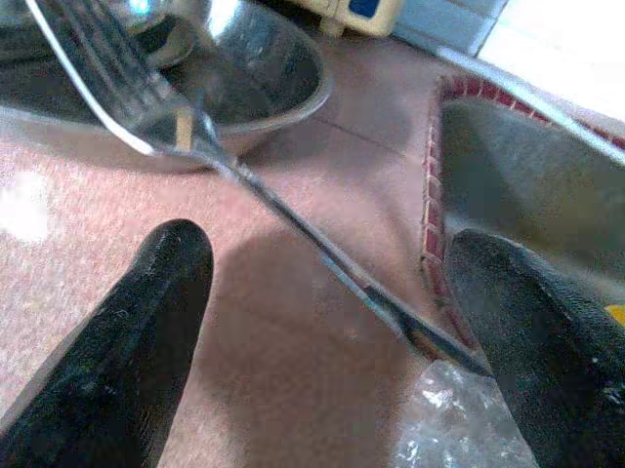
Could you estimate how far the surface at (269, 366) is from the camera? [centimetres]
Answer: about 10.7 cm
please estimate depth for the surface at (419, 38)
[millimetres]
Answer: about 350 mm
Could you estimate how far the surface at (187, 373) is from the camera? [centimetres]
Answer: about 8.4 cm
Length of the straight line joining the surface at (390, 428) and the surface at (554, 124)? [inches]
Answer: about 13.4 in
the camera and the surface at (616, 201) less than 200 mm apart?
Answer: no
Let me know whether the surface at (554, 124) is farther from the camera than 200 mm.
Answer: yes
